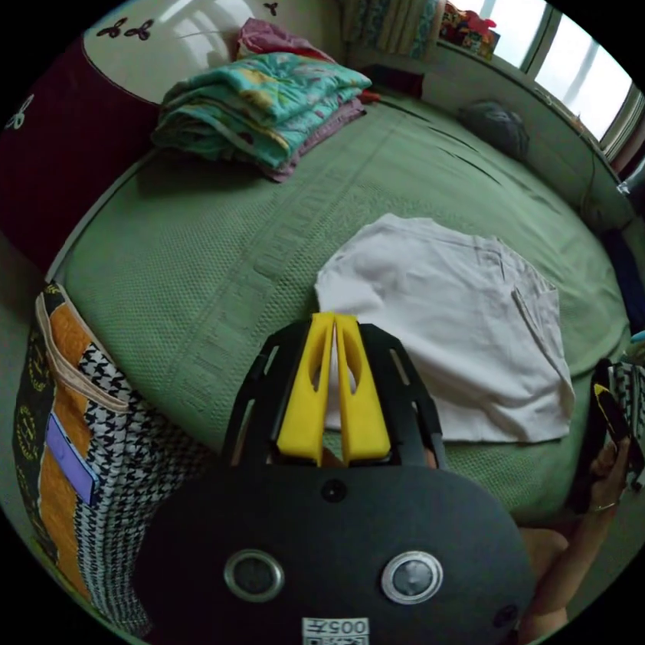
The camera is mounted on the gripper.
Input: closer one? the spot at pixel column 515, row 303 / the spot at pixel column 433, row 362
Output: Closer: the spot at pixel column 433, row 362
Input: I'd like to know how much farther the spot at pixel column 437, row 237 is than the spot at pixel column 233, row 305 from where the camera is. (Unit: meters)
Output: Something like 0.043 m.
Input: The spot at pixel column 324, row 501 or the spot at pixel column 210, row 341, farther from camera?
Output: The farther one is the spot at pixel column 210, row 341.
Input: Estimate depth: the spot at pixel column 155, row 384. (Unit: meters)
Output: Depth: 0.229 m.
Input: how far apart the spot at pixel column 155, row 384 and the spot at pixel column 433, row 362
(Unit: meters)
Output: About 0.368 m.
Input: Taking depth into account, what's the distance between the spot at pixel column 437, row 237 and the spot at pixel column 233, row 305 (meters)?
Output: It comes to 0.337 m.
